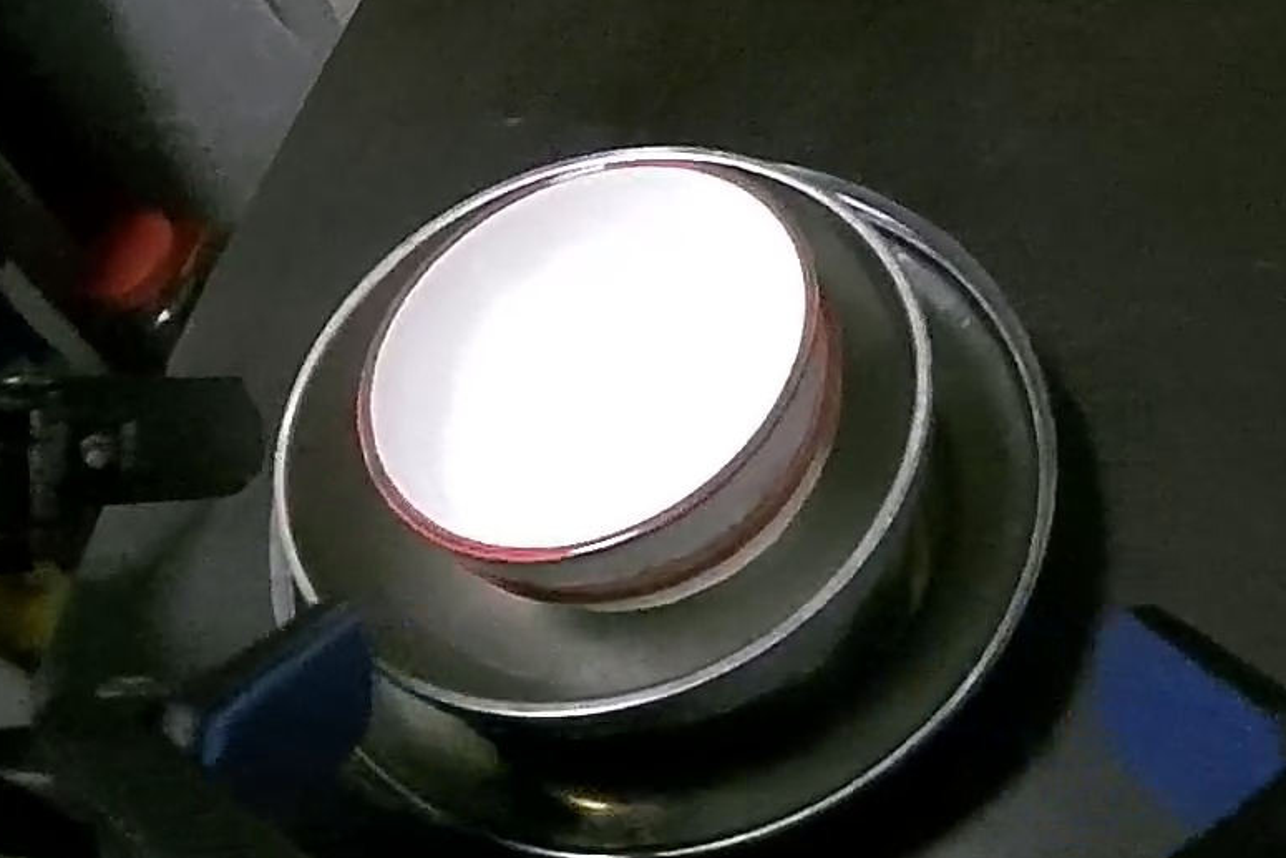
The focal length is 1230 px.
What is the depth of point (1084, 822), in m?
0.22
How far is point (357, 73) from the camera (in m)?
0.40
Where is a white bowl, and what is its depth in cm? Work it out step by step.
Pixel: (604, 387)
Opposite edges: (368, 468), (827, 312)
Apparent size = sqrt((827 - 368)**2 + (468 - 312)**2) = 485 px
Real size ~ 8.6 cm
Distance from the camera = focal length * real size / apparent size = 1230 * 8.6 / 485 = 21.8 cm
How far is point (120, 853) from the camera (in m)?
0.07
